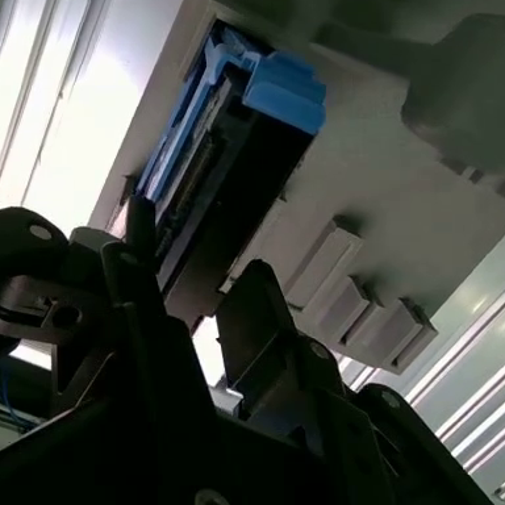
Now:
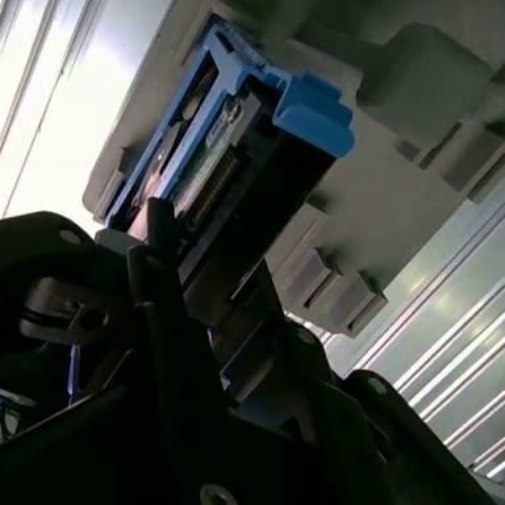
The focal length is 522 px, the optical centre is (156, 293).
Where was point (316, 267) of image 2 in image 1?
[352, 299]
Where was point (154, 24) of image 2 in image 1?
[158, 35]
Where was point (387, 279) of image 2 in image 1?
[434, 306]
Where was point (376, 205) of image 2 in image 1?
[420, 225]
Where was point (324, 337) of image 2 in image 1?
[365, 371]
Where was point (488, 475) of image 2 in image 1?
out of view
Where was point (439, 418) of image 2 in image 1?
[498, 456]
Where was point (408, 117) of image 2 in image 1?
[479, 133]
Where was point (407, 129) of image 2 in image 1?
[477, 148]
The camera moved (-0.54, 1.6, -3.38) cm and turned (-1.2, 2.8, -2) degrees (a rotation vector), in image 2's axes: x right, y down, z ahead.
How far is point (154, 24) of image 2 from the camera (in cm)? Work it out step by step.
Match in image 1: (158, 35)
Lens distortion: small
Without the rotation = (158, 35) rotated by (1.2, -2.8, 2) degrees = (142, 21)
Disparity in x = 142 − 154 = -12 px
Pixels from centre = 142 − 156 = -14 px
Depth = (focal length × move right − pixels from centre × move ahead) / disparity = (522 × (-0.54) − (-14) × (-3.38)) / (-12) = (-281.88 − 47.32) / (-12) = -329.2 / (-12) = 27.4 cm
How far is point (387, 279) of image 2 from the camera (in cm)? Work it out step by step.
Match in image 1: (434, 306)
Lens distortion: small
Without the rotation = (434, 306) rotated by (1.2, -2.8, 2) degrees = (402, 304)
Disparity in y = 304 − 279 = 25 px
Pixels from centre = 304 − 293 = 11 px
Depth = (focal length × move down − pixels from centre × move ahead) / disparity = (522 × 1.6 − 11 × (-3.38)) / 25 = (835.2 − (-37.18)) / 25 = 872.38 / 25 = 34.9 cm
